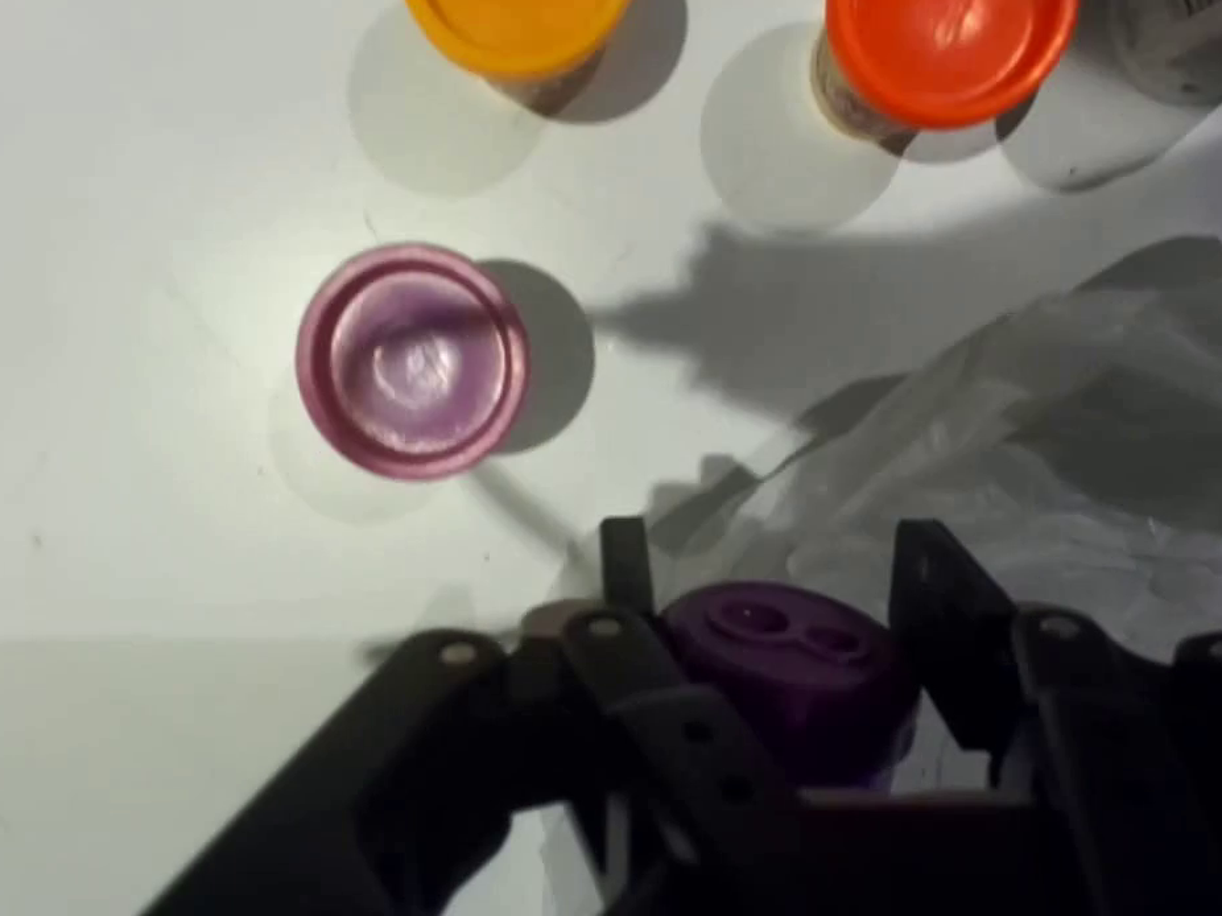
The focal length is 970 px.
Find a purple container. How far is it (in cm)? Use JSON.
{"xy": [411, 346], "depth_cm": 21.3}
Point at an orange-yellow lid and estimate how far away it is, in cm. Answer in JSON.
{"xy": [521, 20], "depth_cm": 20.5}
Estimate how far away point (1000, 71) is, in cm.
20.5
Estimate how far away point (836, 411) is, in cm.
26.4
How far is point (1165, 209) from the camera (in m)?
0.257
